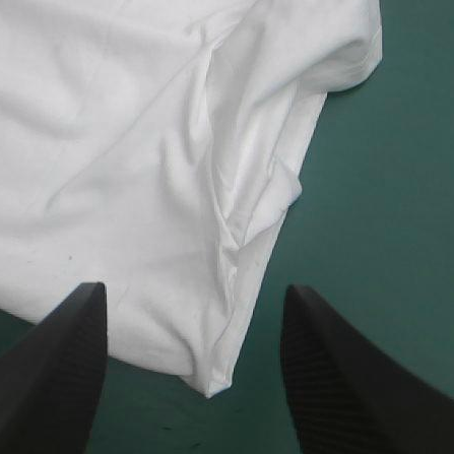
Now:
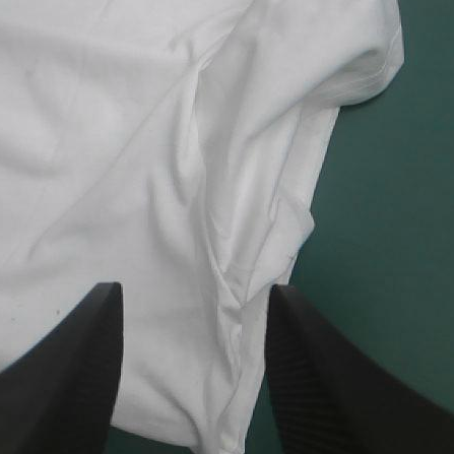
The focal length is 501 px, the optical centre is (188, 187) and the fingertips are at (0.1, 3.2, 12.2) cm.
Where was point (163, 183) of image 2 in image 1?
[174, 145]
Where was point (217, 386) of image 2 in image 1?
[213, 318]
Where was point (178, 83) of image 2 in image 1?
[192, 61]
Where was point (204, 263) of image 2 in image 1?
[208, 213]
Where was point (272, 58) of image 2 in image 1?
[277, 39]
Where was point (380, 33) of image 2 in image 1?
[366, 26]
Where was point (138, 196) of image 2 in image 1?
[151, 157]
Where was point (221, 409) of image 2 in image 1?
[215, 339]
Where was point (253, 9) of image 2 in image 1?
[260, 2]
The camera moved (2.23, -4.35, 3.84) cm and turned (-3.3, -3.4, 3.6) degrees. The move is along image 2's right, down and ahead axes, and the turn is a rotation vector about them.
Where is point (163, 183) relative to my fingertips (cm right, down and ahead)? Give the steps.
In image 1: (174, 145)
Lens distortion: small
Corrected for the turn = (174, 145) rotated by (3.3, 3.4, -3.6) degrees = (200, 116)
Parallax in y = 116 - 183 = -67 px
Pixels from centre = 116 - 187 = -71 px
Depth = (focal length * move down - pixels from centre * move ahead) / parallax = (501 * (-4.35) - (-71) * 3.84) / (-67) = (-2179.35 - (-272.64)) / (-67) = -1906.71 / (-67) = 28.5 cm
Right of the camera = (x - centre x) * depth / focal length = (163 - 188) * 28.5 / 501 = -1.4 cm
Down from the camera = (y - centre y) * depth / focal length = (183 - 187) * 28.5 / 501 = -0.2 cm
From the fingertips = (right, down, depth) - fingertips = (-1.4, -0.2, 28.5) - (0.1, 3.2, 12.2) = (-1.5, -3.4, 16.3) cm
Would the fingertips close on that exact spot? no
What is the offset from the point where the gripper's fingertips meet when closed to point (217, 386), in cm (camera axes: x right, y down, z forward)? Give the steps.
In image 1: (213, 318)
Lens distortion: small
Corrected for the turn = (213, 318) rotated by (3.3, 3.4, -3.6) degrees = (250, 285)
Parallax in y = 285 - 386 = -101 px
Pixels from centre = 285 - 187 = 98 px
Depth = (focal length * move down - pixels from centre * move ahead) / parallax = (501 * (-4.35) - 98 * 3.84) / (-101) = (-2179.35 - 376.32) / (-101) = -2555.67 / (-101) = 25.3 cm
Right of the camera = (x - centre x) * depth / focal length = (217 - 188) * 25.3 / 501 = 1.5 cm
Down from the camera = (y - centre y) * depth / focal length = (386 - 187) * 25.3 / 501 = 10.0 cm
From the fingertips = (right, down, depth) - fingertips = (1.5, 10.0, 25.3) - (0.1, 3.2, 12.2) = (1.4, 6.8, 13.1) cm
Would the fingertips close on that exact spot? no
